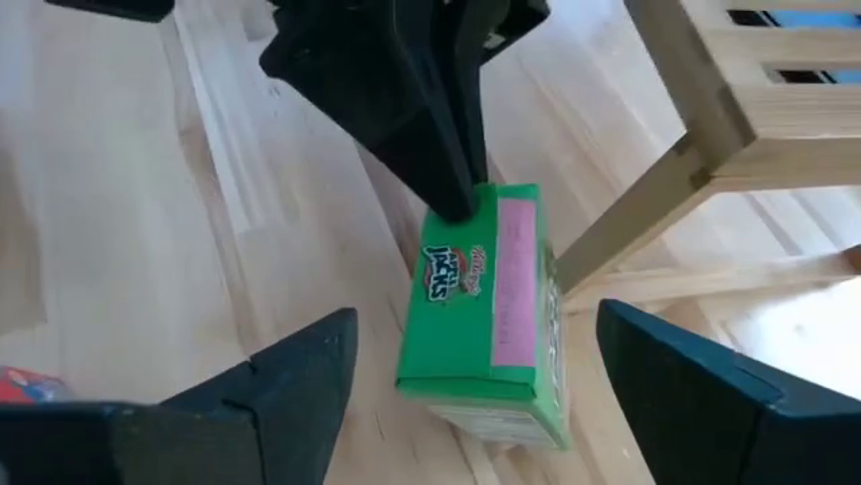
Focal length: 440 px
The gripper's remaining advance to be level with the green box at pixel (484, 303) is 17 mm.
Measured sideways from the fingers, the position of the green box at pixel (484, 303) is 3 mm right.
